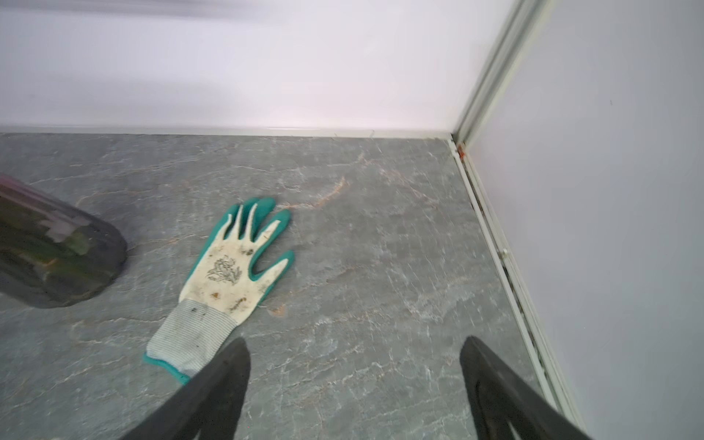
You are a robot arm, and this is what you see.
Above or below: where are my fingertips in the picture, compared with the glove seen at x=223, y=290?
below
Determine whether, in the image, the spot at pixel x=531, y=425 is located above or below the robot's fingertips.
below
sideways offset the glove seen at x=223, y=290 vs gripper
left by 6.3 inches
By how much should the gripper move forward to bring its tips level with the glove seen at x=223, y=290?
roughly 6.6 inches
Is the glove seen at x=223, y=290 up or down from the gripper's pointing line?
down
